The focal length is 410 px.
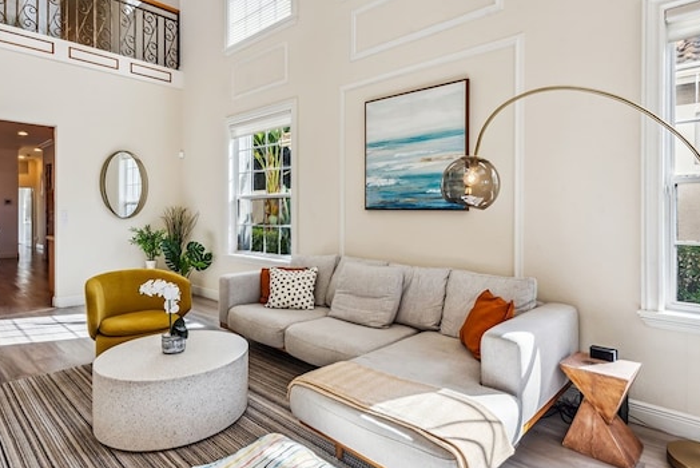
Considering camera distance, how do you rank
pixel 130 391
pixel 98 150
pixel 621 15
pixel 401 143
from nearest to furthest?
pixel 130 391 < pixel 621 15 < pixel 401 143 < pixel 98 150

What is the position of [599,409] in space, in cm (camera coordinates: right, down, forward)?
(126, 89, 218)

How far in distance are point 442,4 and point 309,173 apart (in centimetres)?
204

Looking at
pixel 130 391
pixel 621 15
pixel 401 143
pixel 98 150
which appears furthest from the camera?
pixel 98 150

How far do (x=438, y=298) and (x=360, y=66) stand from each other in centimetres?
230

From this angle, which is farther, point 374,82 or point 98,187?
point 98,187

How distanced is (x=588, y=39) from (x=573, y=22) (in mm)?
160

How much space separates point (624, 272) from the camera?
260 centimetres

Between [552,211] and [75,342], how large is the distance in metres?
4.33

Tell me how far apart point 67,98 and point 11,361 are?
3489mm

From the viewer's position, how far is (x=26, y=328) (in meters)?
4.39

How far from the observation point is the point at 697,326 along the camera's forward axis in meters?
2.35

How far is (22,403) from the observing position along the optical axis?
8.80 ft

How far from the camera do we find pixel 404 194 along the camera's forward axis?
361 centimetres

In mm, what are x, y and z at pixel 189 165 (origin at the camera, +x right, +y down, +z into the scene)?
(-2457, -1051, 6198)

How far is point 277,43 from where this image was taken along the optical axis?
15.5 feet

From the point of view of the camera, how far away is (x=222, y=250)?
5.61 meters

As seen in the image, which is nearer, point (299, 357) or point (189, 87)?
point (299, 357)

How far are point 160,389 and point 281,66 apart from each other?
3769 mm

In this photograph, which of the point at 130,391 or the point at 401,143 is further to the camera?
the point at 401,143

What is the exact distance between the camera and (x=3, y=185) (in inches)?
375

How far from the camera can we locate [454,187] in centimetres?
221

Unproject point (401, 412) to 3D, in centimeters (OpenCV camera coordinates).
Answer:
(21, 75, 179)
